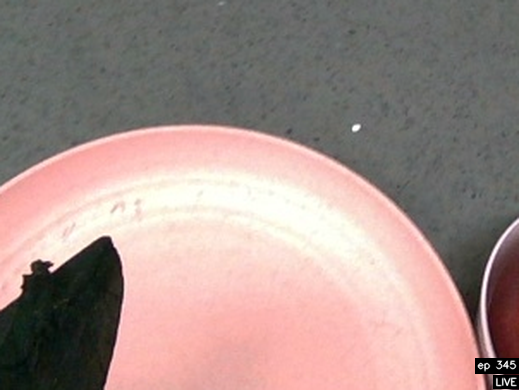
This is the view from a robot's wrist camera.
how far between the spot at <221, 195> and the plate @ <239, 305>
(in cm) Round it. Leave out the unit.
5
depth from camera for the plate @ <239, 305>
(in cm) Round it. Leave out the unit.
30
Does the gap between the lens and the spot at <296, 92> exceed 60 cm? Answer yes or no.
No
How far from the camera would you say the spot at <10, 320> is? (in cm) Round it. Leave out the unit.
9
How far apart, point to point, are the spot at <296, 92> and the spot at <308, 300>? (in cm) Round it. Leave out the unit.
12
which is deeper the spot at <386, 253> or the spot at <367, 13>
spot at <367, 13>
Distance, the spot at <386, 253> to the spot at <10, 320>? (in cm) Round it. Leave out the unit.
23
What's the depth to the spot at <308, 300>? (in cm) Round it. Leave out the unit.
30
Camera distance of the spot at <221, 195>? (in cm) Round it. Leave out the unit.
32
